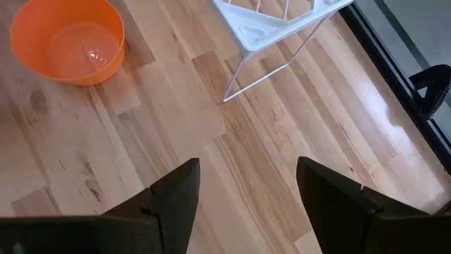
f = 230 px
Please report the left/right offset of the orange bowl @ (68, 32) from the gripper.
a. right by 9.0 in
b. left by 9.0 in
b. left by 9.0 in
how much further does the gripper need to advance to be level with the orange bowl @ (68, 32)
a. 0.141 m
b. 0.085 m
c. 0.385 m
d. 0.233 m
d. 0.233 m
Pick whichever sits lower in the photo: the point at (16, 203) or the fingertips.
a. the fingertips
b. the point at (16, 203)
b. the point at (16, 203)
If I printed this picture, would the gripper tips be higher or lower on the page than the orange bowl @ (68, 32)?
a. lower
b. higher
a. lower
